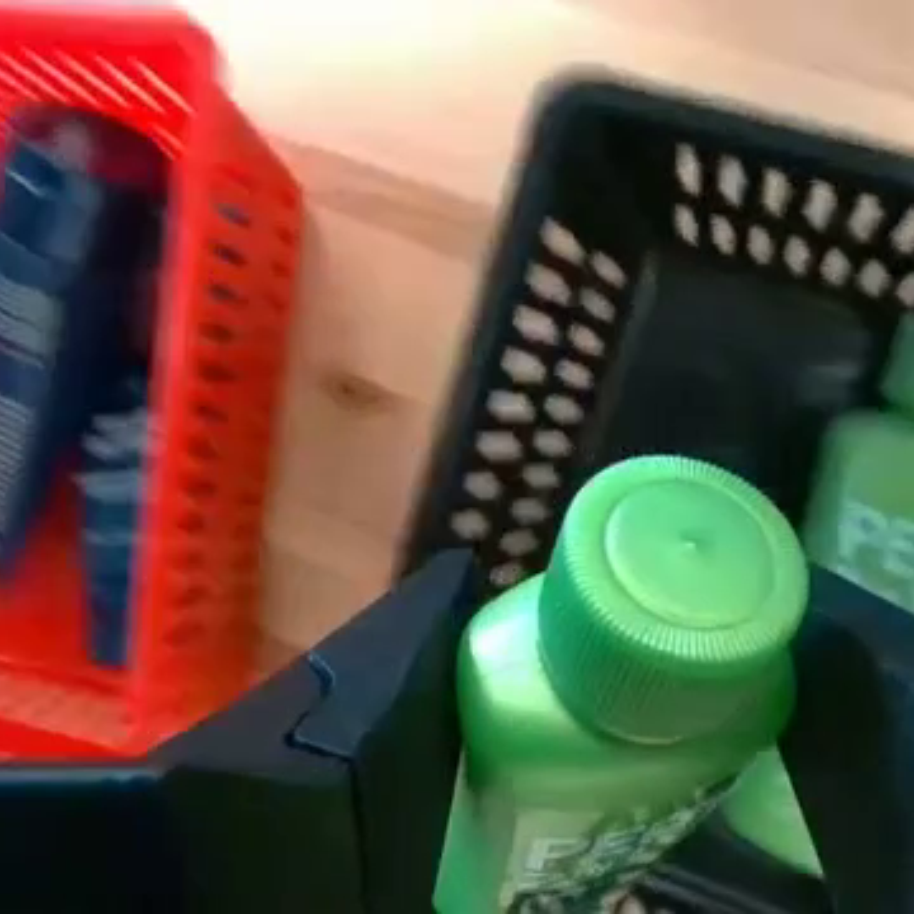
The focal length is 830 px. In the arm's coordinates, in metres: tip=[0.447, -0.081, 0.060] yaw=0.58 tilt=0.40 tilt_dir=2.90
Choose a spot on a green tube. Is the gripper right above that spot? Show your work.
Green tube: pixel (643, 666)
Spot straight below the gripper: (629, 593)
Gap right in the image ≈ 0.007 m
Gap up in the image ≈ 0.000 m
Image right, in the arm's axes = (cos(yaw), sin(yaw)) = (cos(0.58), sin(0.58)) = (0.836, 0.548)
Image up, in the arm's axes = (-sin(yaw), cos(yaw)) = (-0.548, 0.836)
Move = gap right × image right + gap up × image up = 0.007 × (0.836, 0.548) + 0.000 × (-0.548, 0.836) = (0.006, 0.004) m
Goal = tip + move = (0.447, -0.081) + (0.006, 0.004) = (0.453, -0.077) m
Distance to move = √(0.006² + 0.004²) = 0.007 m
Lined up (within 0.02 m)? 0.007 < 0.02, so yes
